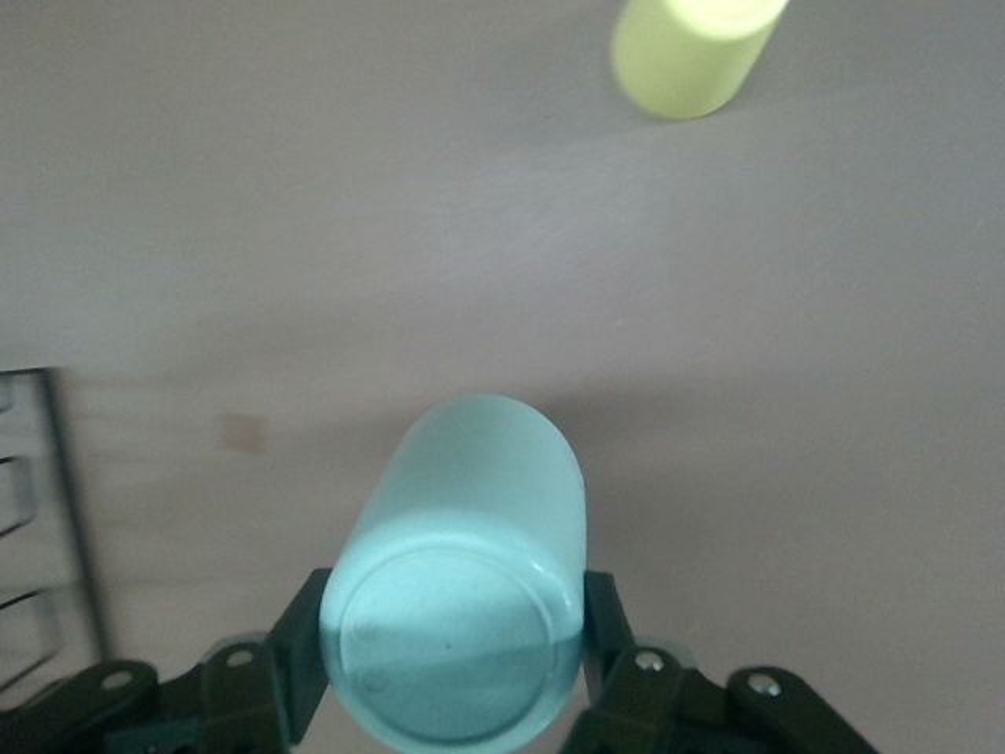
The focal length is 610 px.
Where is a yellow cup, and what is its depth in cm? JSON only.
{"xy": [690, 47], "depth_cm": 26.3}
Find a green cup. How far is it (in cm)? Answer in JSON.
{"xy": [465, 611], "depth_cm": 11.9}
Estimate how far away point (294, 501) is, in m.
0.37
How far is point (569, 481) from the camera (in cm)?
17.3
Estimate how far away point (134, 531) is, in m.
0.38
